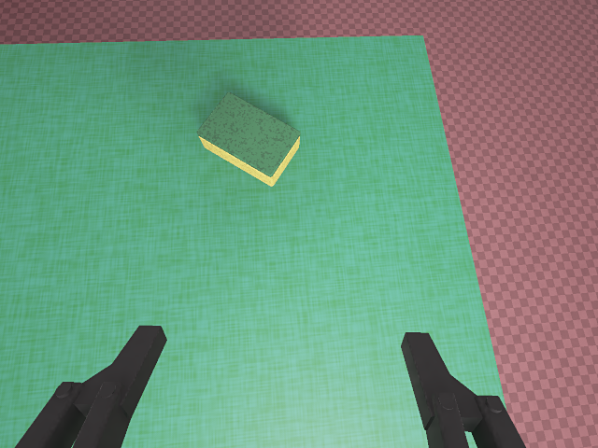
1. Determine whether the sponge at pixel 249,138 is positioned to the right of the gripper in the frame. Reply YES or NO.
NO
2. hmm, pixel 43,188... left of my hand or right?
left
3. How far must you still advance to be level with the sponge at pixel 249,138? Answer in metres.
0.227 metres
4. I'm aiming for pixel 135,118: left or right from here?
left
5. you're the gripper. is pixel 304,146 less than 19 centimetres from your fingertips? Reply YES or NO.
NO
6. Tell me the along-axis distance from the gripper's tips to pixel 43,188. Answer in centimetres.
19.8 centimetres
